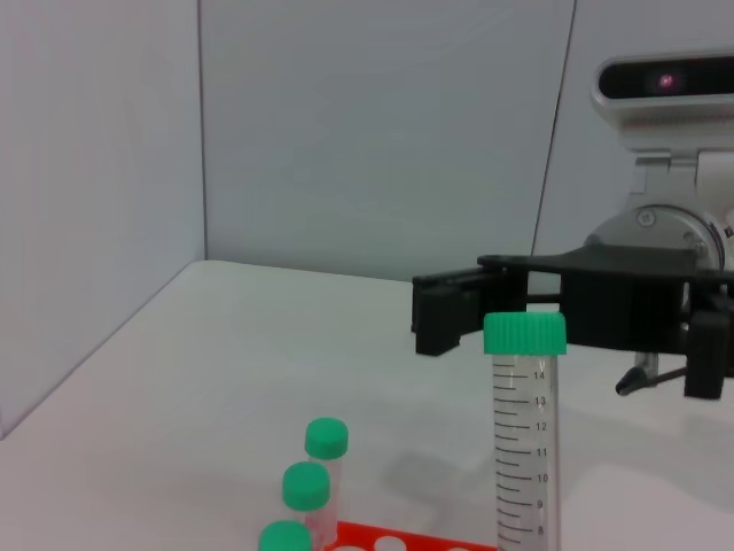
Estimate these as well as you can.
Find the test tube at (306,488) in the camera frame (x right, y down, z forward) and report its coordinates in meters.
(-0.022, 0.090, 0.299)
